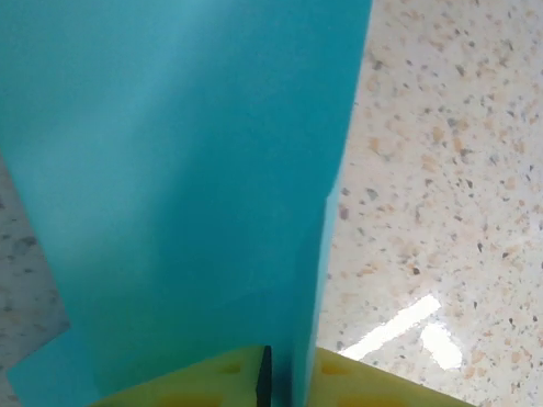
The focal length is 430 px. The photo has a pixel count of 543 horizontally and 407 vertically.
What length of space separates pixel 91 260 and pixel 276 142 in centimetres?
5.5

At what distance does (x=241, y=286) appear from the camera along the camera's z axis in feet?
0.367

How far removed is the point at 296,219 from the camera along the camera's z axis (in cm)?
11.5

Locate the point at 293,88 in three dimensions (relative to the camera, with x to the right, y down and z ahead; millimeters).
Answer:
(6, -31, 114)

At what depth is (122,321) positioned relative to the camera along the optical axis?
0.105 m

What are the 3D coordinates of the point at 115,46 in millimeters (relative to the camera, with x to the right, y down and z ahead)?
(-38, -38, 104)

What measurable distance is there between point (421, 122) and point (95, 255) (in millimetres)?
95

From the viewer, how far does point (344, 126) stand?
11.8cm

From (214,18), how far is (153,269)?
66 millimetres

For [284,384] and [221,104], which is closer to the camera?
[284,384]

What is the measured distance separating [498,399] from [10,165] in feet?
0.488

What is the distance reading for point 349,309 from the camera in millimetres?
117

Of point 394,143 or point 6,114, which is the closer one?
point 6,114

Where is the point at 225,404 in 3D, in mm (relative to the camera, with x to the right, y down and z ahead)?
(-7, 31, 65)

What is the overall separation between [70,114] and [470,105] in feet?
0.359

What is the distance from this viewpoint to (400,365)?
119 mm

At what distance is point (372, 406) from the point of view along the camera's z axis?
0.224 ft

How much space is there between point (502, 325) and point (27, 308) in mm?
131

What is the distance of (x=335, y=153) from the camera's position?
11.7 centimetres

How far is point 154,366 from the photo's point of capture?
0.352 feet
